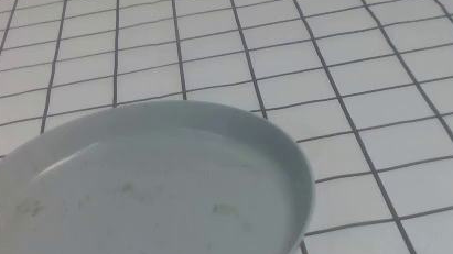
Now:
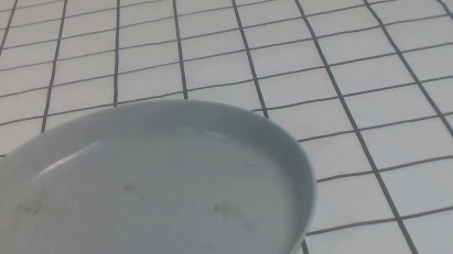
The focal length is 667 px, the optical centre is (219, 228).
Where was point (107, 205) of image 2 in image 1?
[106, 205]
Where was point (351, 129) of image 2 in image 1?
[349, 129]
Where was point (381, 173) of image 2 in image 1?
[380, 173]
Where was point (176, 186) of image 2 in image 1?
[175, 186]
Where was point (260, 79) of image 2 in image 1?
[259, 80]
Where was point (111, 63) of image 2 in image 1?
[111, 64]
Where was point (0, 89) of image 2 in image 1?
[0, 90]
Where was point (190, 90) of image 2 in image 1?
[189, 91]
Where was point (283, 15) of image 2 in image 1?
[282, 17]
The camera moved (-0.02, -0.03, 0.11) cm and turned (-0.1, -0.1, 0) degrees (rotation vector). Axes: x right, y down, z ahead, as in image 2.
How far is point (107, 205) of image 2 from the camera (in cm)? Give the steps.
In image 1: (106, 205)
Lens distortion: small
With the camera's turn undone = (106, 205) rotated by (0.1, 0.1, 0) degrees = (107, 204)
Shift in y = 204 − 205 = -1 px, too small to triangulate
Depth ≈ 37.1 cm
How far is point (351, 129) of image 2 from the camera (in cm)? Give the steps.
In image 1: (349, 129)
Lens distortion: small
With the camera's turn undone = (349, 129) rotated by (0.1, 0.1, 0) degrees = (350, 128)
Shift in x = 350 − 351 = -1 px, too small to triangulate
Depth ≈ 39.8 cm
